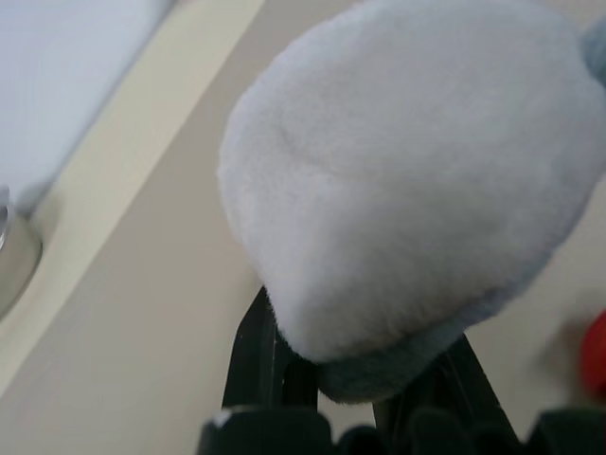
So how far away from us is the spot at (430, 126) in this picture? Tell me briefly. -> Roughly 6.0 centimeters.
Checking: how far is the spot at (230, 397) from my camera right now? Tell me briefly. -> 6.0 centimeters from the camera.
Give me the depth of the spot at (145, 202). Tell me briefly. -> The spot at (145, 202) sits about 31.8 centimeters away.
